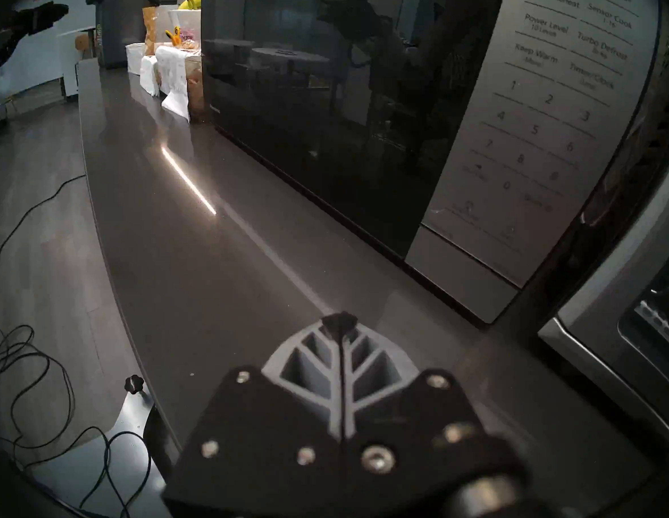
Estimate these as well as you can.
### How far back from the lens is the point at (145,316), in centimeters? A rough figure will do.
~18 cm

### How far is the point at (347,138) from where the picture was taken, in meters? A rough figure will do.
~0.23 m

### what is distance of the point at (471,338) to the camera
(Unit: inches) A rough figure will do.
~8 in

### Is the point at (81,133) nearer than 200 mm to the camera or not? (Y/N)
N

